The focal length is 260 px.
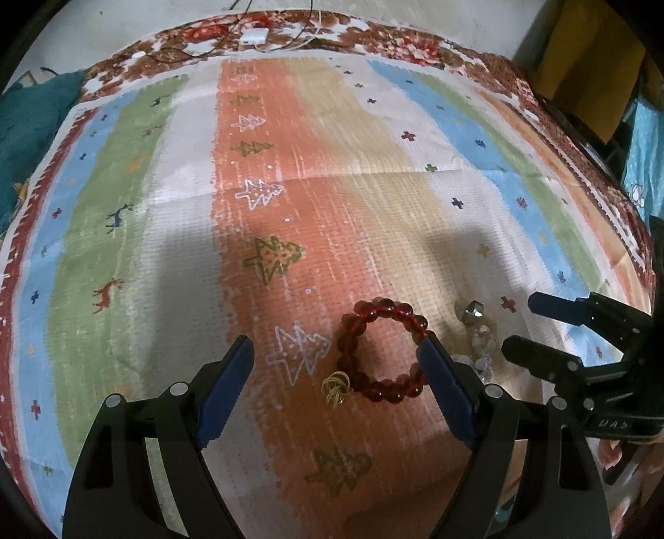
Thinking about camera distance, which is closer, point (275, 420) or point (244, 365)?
point (244, 365)

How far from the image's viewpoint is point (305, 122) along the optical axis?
0.27 meters

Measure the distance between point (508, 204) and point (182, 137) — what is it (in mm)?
406

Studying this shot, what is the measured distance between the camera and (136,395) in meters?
0.11

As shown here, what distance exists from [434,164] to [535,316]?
202 mm

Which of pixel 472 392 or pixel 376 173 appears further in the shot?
pixel 376 173

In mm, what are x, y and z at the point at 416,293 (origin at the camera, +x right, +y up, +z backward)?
(60, -14, -184)

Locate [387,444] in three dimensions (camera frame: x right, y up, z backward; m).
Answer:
(0.032, -0.106, -0.131)

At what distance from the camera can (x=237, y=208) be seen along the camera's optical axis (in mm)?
192

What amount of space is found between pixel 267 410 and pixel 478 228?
0.24m

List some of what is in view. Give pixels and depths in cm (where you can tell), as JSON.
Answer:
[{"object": "red bead bracelet", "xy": [390, 393]}, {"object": "pale bead bracelet", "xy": [477, 348]}, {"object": "small gold ring", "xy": [337, 387]}, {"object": "striped mat", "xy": [373, 165], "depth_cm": 24.4}]

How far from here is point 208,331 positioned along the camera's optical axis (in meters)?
0.15

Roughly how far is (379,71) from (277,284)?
1.663 ft

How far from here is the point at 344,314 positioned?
0.17 m

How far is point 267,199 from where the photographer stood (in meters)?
0.20

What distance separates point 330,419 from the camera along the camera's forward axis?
0.13 m

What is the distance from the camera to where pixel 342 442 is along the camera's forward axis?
0.13 meters

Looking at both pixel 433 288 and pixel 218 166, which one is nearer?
pixel 433 288
